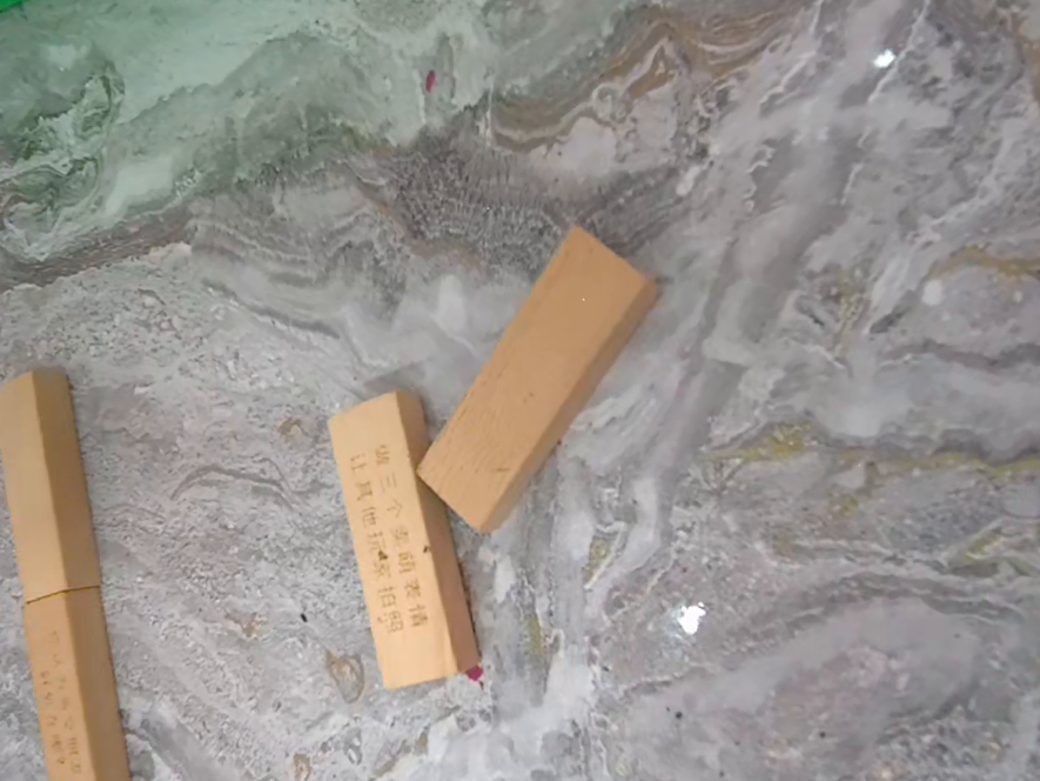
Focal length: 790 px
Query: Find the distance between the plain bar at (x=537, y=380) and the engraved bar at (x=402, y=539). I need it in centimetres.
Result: 5.6 cm
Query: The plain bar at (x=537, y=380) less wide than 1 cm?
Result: no
